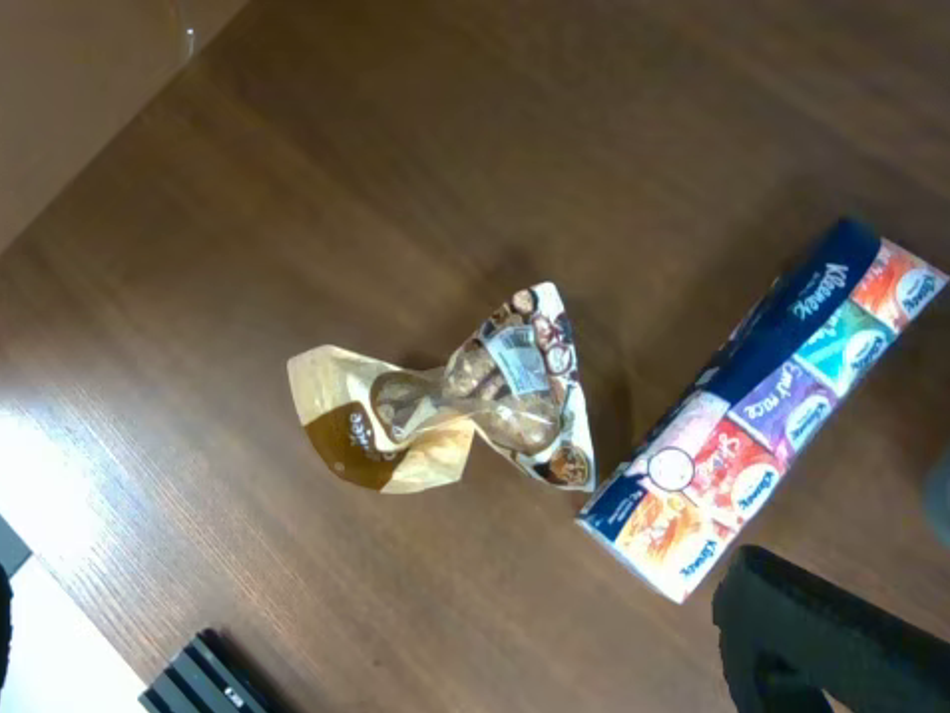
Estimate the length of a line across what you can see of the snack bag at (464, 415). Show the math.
Physical size ≈ 18.1 cm
Edge pixels: (322, 456), (578, 383)
Size in the image = √((578 − 322)² + (456 − 383)²) = 266 px
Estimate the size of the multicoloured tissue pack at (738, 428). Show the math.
Physical size ≈ 26.7 cm
Edge pixels: (625, 564), (893, 243)
Size in the image = √((893 − 625)² + (564 − 243)²) = 418 px
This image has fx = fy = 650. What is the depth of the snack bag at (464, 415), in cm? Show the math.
Distance = focal length × physical size ÷ size in the image = 650 × 18.1 ÷ 266 = 44.2 cm
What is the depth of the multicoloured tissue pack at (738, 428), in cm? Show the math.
Distance = focal length × physical size ÷ size in the image = 650 × 26.7 ÷ 418 = 41.5 cm
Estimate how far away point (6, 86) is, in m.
0.47
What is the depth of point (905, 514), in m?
0.43
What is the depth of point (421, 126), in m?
0.54
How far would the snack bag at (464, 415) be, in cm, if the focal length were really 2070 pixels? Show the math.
Distance = focal length × physical size ÷ size in the image = 2070 × 18.1 ÷ 266 = 140.9 cm
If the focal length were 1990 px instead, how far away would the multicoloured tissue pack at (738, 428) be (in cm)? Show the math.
Distance = focal length × physical size ÷ size in the image = 1990 × 26.7 ÷ 418 = 127.1 cm
